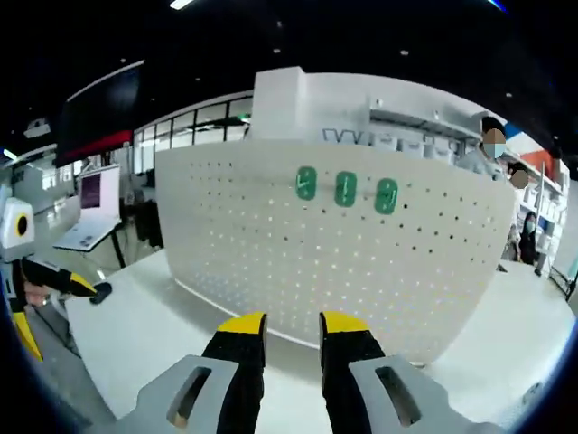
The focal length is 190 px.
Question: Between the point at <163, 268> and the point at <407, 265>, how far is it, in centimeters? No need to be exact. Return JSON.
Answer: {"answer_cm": 67}

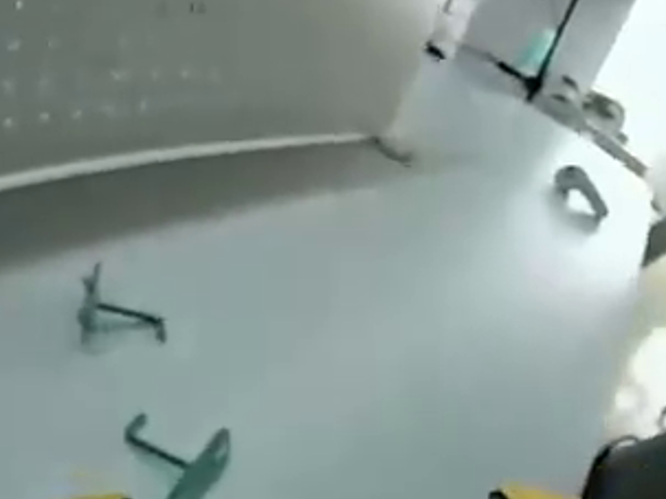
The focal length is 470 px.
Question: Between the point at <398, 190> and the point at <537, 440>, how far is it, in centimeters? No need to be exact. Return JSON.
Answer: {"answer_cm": 29}

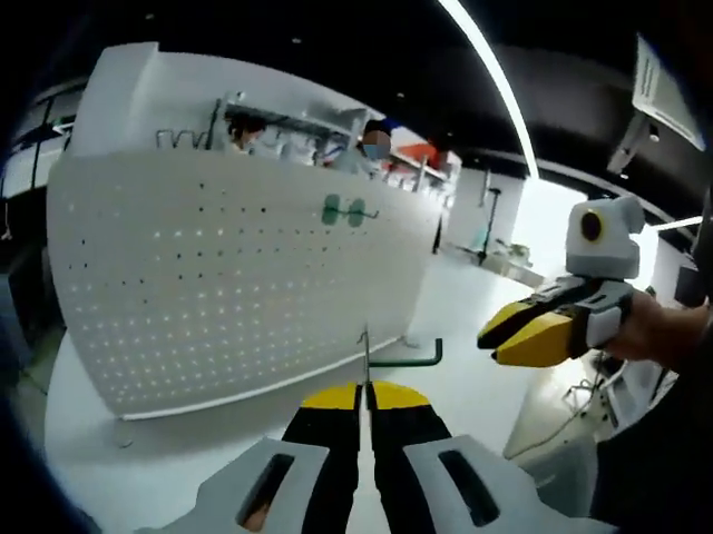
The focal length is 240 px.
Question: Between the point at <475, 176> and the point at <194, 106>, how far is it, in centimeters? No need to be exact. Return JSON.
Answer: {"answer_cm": 540}

